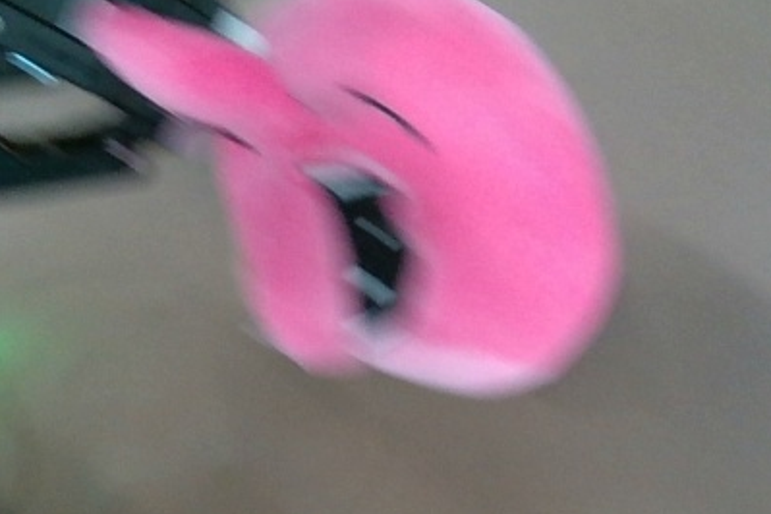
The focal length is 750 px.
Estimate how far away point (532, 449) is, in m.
0.62
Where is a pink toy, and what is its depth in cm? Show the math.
Position in the image: (412, 178)
Edge pixels: (237, 244), (541, 58)
Size in pixels = sqrt((541 - 237)**2 + (244 - 58)**2) = 356 px
Real size ~ 10.9 cm
Depth = focal length * real size / size in pixels = 750 * 10.9 / 356 = 23.0 cm
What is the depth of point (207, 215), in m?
0.70
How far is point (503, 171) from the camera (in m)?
0.22
